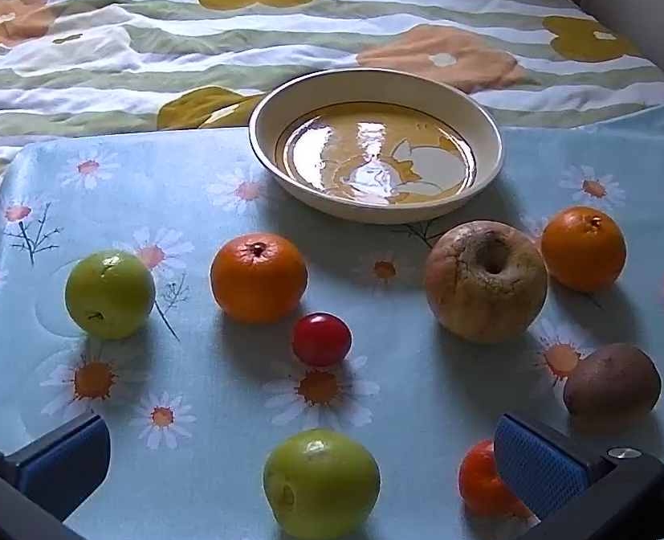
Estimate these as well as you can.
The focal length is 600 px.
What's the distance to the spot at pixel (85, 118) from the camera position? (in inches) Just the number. 33.9
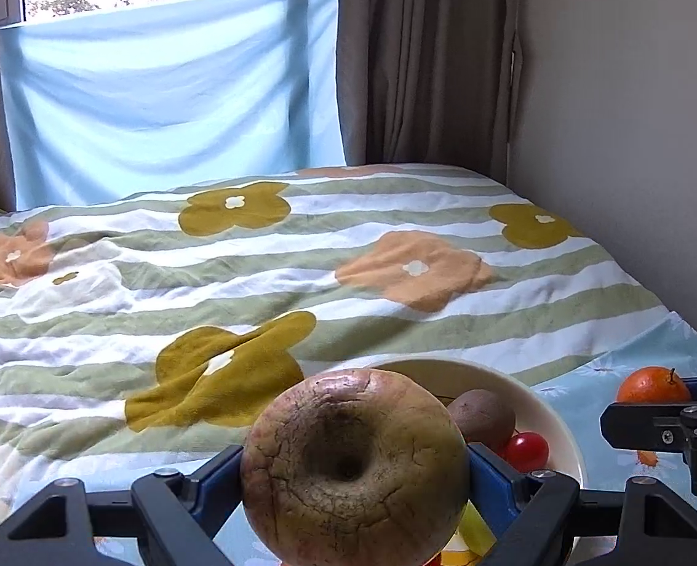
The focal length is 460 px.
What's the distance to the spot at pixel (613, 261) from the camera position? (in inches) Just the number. 32.7
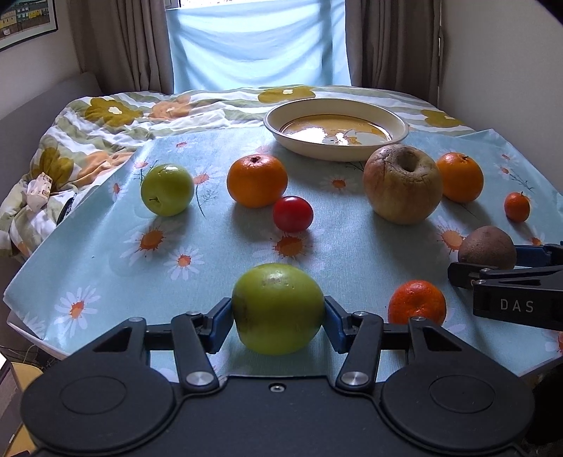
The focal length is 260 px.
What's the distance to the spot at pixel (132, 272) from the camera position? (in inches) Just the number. 8.1
